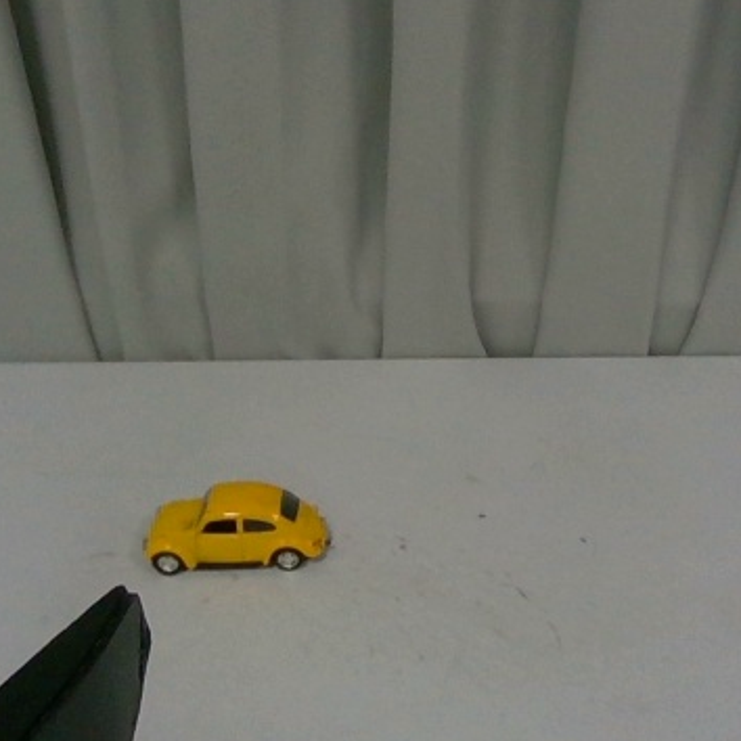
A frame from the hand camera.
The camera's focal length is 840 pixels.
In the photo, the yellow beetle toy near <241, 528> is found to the left of the gripper.
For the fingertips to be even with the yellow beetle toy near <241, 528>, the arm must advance 11.5 inches.
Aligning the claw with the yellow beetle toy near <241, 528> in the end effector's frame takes 3.3 inches left and 8.7 inches down.
